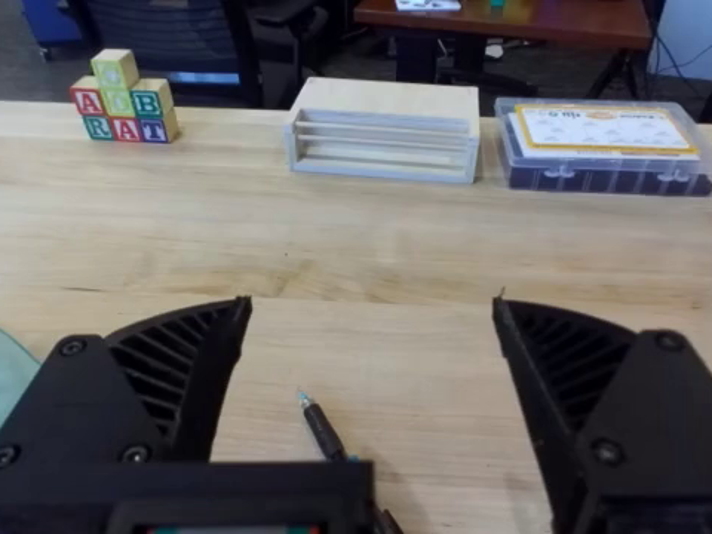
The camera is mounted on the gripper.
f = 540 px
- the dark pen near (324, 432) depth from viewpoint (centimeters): 32
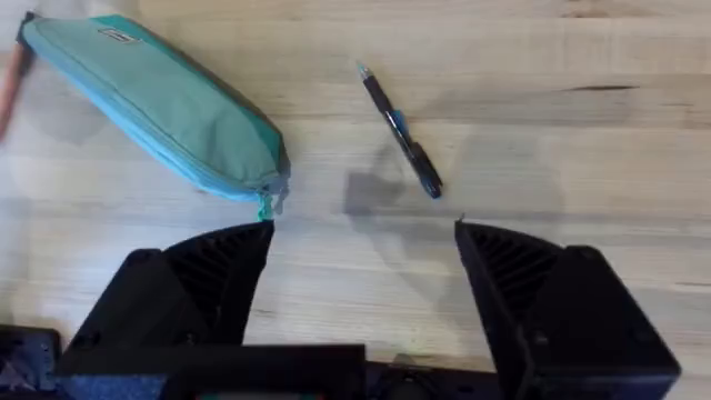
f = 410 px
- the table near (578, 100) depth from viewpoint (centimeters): 36
